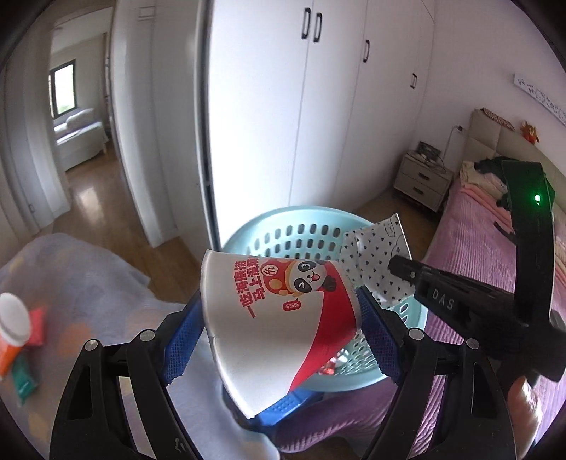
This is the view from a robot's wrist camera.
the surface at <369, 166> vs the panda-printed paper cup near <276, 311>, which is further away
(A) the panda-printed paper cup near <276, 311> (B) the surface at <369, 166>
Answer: (B)
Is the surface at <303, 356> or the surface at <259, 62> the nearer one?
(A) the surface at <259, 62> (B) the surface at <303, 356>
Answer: (B)
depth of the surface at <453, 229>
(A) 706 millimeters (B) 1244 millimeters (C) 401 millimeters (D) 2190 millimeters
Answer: (A)
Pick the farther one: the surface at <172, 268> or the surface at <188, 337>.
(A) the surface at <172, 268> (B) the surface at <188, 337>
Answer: (A)
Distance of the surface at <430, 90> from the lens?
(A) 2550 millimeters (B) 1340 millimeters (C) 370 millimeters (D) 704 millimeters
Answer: (B)
